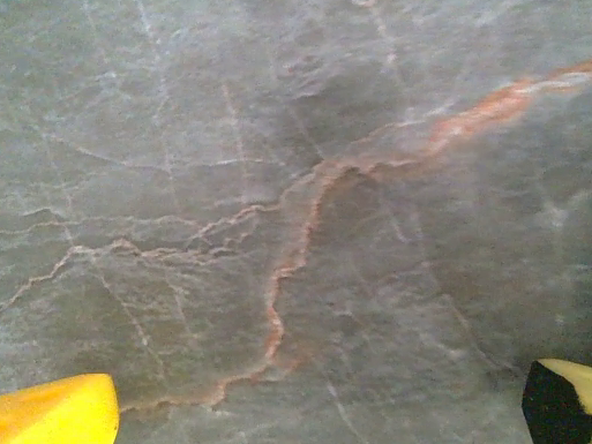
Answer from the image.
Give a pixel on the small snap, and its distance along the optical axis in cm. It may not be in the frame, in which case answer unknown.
unknown
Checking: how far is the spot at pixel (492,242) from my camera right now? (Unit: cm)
~9.1 cm.
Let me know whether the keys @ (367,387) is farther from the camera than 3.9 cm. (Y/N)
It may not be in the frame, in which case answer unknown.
unknown
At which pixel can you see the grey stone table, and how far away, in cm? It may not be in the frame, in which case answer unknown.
(297,112), 8.7 cm
